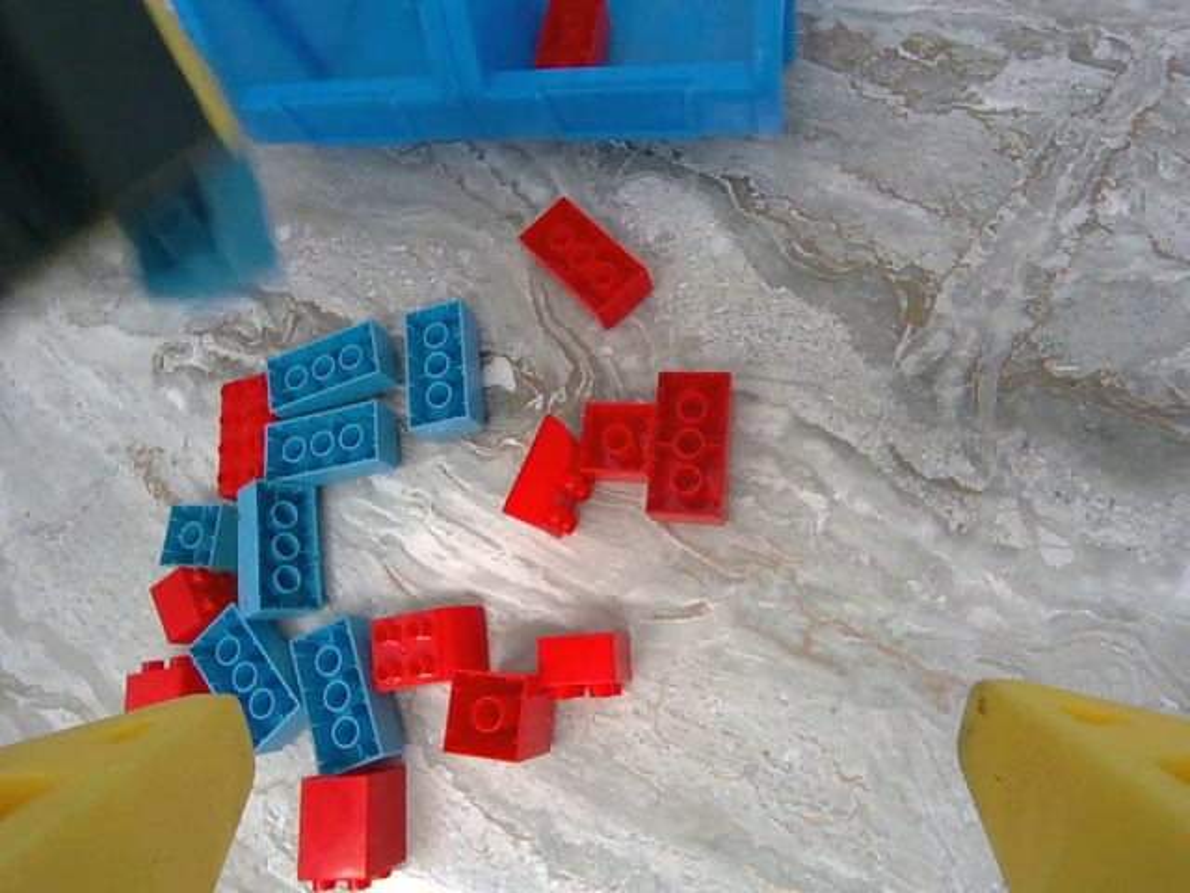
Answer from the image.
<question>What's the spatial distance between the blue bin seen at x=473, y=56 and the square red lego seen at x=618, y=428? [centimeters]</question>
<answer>Around 18.9 cm</answer>
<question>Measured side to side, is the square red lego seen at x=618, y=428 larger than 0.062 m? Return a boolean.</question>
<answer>False</answer>
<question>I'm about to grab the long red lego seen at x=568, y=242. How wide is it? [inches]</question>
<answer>Around 1.2 in</answer>
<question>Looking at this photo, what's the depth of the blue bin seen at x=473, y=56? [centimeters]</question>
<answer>Around 33.8 cm</answer>
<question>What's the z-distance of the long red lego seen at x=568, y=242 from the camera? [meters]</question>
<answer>Around 0.354 m</answer>
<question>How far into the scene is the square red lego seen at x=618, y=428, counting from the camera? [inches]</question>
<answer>Around 12.5 in</answer>
